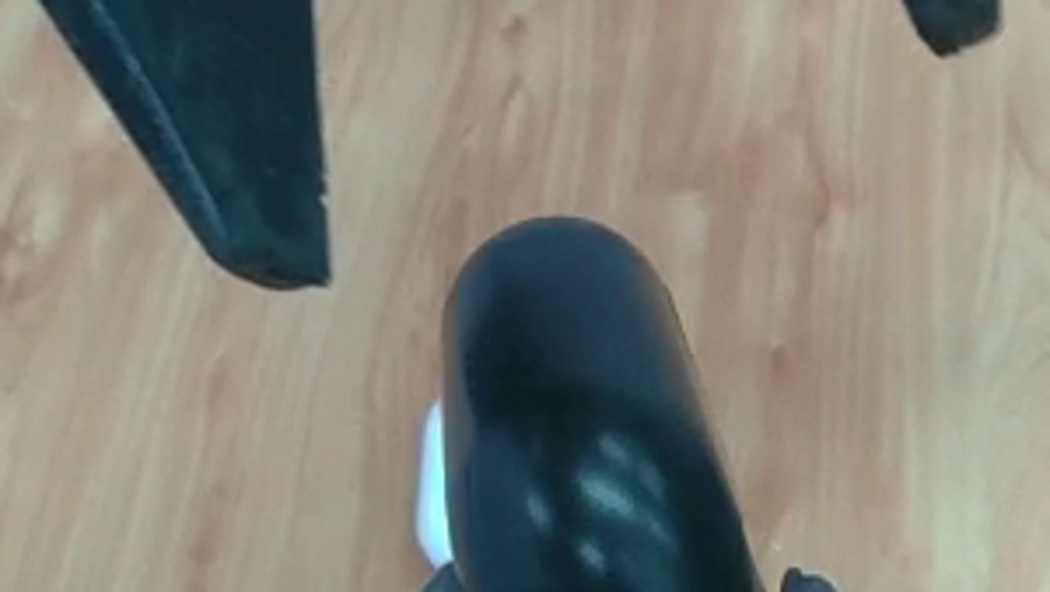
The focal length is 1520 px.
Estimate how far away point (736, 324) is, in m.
0.487
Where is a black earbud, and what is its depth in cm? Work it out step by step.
Location: (600, 541)
Edge pixels: (455, 556), (722, 469)
Size in pixels = sqrt((722 - 455)^2 + (556 - 469)^2) = 281 px
Physical size ≈ 2.2 cm
Depth = focal length * physical size / size in pixels = 1520 * 2.2 / 281 = 11.9 cm
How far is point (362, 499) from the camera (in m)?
0.484
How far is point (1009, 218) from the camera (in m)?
0.485
